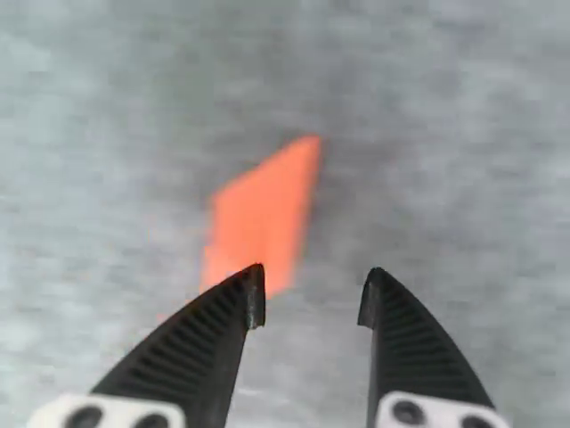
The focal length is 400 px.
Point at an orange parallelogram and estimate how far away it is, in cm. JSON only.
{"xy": [263, 215], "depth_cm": 13.0}
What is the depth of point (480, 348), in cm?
12.9
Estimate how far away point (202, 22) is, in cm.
11.3
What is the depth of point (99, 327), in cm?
15.5
